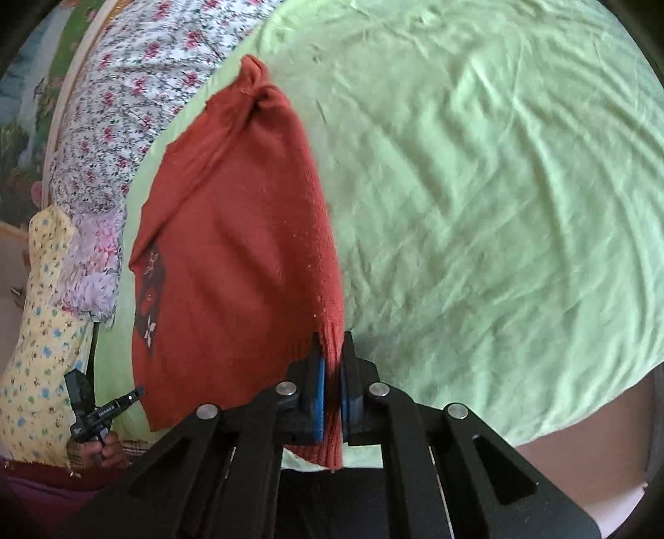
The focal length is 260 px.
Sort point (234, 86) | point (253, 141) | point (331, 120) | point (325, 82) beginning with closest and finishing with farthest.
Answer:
point (331, 120) → point (325, 82) → point (253, 141) → point (234, 86)

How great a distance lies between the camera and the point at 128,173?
56.4 cm

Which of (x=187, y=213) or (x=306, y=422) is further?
(x=187, y=213)

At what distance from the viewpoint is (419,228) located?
0.365ft

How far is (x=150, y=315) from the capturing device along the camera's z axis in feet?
1.05

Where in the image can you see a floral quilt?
(124,83)

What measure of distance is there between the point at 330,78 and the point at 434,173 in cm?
16.7

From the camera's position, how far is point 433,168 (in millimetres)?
112

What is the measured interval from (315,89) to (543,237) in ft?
0.75

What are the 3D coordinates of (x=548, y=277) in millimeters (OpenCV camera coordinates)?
(90, 3, 77)

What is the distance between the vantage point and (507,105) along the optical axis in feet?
0.29

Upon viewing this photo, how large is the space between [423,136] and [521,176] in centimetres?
5.7

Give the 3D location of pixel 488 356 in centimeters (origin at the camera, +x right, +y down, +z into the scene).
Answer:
(6.6, 3.6, 8.8)

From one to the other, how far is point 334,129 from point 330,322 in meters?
0.14

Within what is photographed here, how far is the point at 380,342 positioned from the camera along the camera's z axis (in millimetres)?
113

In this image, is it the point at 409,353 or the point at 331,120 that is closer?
the point at 409,353

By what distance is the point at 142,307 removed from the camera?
1.171 feet

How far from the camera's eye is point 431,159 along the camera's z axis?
113 millimetres
